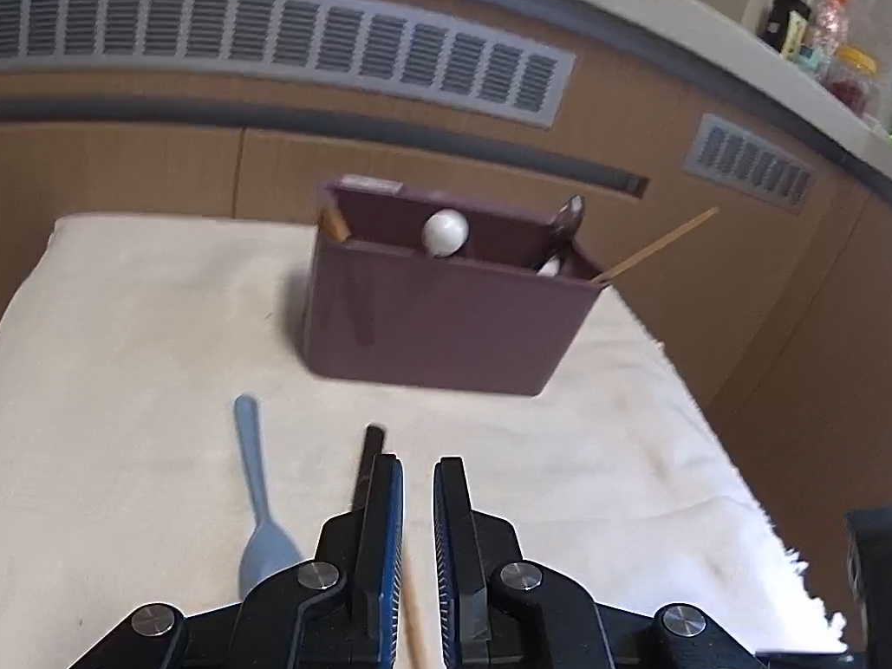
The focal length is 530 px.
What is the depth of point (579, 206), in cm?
36.3
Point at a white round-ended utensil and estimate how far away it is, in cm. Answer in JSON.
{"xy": [443, 233], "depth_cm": 27.3}
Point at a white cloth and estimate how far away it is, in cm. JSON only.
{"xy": [107, 437], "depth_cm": 26.1}
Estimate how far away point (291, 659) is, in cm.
6.2
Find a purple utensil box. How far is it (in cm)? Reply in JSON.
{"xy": [446, 307], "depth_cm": 31.8}
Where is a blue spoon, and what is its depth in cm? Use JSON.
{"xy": [257, 506], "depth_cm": 25.4}
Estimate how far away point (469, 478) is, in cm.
30.8
